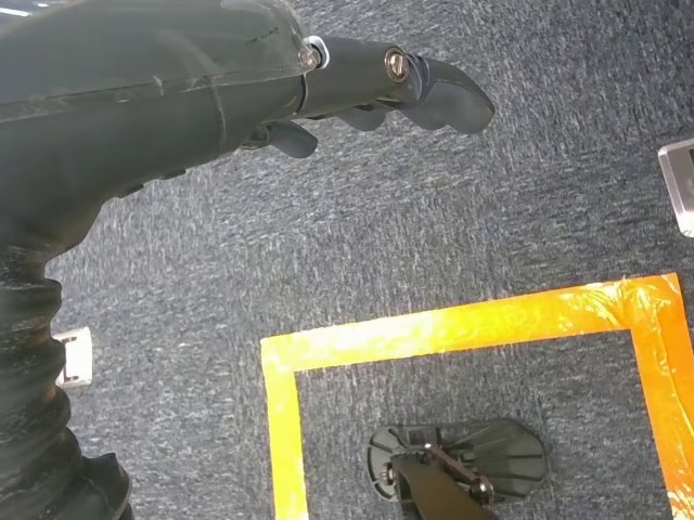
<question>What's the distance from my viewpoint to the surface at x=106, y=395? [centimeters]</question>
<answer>96.7</answer>
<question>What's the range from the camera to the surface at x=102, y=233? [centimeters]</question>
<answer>102.6</answer>
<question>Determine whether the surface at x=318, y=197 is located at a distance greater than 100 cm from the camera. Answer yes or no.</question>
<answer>No.</answer>
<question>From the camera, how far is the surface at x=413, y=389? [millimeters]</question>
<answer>672</answer>
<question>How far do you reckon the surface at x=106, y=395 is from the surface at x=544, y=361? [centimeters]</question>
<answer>84.3</answer>
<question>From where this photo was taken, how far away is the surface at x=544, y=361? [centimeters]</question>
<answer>60.0</answer>
